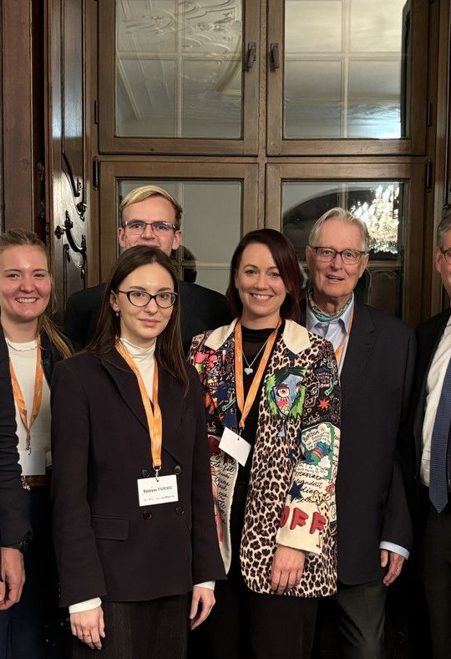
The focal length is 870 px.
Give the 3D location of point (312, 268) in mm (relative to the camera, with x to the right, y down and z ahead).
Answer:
(267, -187, 2688)

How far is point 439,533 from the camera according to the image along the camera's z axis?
259 cm

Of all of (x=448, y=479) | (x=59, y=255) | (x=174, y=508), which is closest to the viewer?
(x=174, y=508)

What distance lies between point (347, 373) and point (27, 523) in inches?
40.0

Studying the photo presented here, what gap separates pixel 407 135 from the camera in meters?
3.94

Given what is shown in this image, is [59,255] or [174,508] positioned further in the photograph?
[59,255]

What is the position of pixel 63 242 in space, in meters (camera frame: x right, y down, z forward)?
(-0.62, -0.33, 3.31)

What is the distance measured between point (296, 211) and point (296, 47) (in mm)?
729

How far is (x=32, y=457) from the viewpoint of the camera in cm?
241

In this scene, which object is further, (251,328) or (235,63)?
(235,63)

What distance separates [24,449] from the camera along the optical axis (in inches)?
94.8

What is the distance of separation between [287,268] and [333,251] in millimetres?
291

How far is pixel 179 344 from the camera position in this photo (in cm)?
230

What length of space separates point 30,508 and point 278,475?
70 cm

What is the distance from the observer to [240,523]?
2.32 metres

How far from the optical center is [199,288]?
9.61 ft

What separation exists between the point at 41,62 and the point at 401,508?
1906 millimetres

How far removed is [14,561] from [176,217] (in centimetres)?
117

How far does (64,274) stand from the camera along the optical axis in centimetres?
332

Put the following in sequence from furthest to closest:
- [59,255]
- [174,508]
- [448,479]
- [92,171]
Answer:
1. [92,171]
2. [59,255]
3. [448,479]
4. [174,508]

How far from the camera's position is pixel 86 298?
2952mm

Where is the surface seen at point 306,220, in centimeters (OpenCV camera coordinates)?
(36, -49, 398)

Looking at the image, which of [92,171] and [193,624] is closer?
[193,624]
